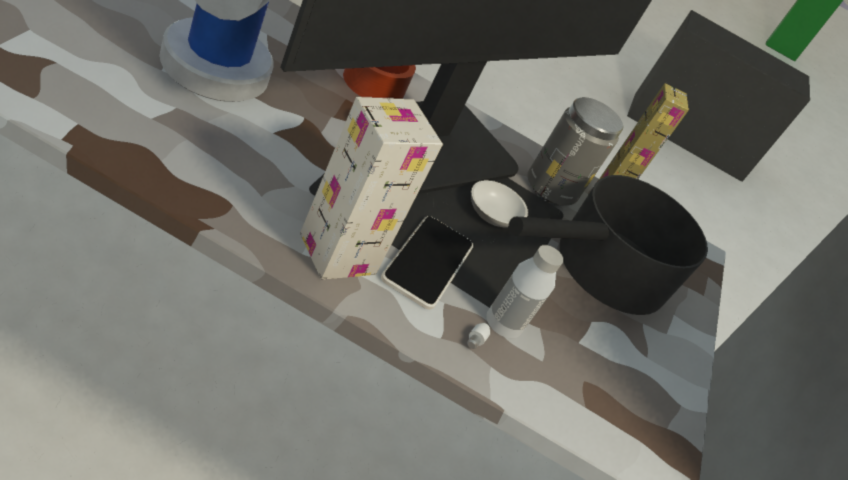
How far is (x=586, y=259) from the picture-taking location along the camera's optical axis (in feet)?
3.601

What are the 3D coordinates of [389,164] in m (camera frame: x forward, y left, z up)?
(0.845, 0.034, 0.075)

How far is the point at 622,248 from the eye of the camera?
1055 mm

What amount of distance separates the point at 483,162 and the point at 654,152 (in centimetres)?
23.8

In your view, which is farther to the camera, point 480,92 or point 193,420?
point 480,92

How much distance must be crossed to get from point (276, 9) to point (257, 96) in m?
0.240

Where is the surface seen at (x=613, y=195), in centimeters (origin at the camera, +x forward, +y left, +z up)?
(118.6, -26.3, 6.2)

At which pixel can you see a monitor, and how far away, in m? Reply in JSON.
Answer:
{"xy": [461, 53], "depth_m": 1.084}

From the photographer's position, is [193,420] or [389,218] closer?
[389,218]

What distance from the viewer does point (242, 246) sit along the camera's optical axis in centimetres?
93.2

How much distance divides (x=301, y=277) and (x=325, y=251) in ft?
0.128

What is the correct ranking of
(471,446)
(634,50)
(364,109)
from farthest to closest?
(634,50) > (471,446) > (364,109)

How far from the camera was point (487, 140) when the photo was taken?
1258mm

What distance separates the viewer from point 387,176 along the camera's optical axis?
85.7 cm

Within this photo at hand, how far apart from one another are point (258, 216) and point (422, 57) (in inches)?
11.01

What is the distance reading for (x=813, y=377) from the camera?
1.060m

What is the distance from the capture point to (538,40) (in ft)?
3.806

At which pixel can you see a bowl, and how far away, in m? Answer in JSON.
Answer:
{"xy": [497, 203], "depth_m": 1.164}

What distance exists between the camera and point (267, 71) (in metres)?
1.123
